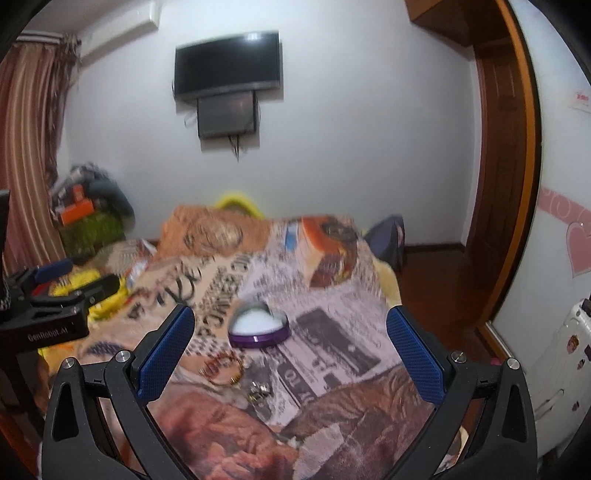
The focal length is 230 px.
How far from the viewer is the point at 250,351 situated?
33.3 cm

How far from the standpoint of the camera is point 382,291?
56.6 cm

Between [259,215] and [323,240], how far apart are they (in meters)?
0.90

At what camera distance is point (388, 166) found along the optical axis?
152.0 cm

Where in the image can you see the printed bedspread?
[332,313]

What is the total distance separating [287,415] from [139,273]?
729mm

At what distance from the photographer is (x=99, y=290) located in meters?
0.13

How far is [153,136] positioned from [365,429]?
1.91m

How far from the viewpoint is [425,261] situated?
1723 mm

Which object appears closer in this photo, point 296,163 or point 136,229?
point 296,163

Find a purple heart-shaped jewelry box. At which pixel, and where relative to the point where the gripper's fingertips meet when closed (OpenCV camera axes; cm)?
(258,327), offset (-5.0, 10.4, 23.5)

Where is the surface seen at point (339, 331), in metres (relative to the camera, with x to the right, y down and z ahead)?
(0.087, 0.148, 0.358)

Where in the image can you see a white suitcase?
(554,368)

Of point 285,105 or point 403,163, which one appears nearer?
point 285,105

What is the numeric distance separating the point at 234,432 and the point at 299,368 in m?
0.13

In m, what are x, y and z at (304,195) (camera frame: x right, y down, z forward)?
(0.122, -0.349, 1.606)

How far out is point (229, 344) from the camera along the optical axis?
34.8 cm

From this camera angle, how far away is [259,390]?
0.26 m

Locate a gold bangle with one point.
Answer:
(223, 368)

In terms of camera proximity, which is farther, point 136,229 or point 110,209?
point 136,229

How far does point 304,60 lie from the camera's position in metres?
1.19
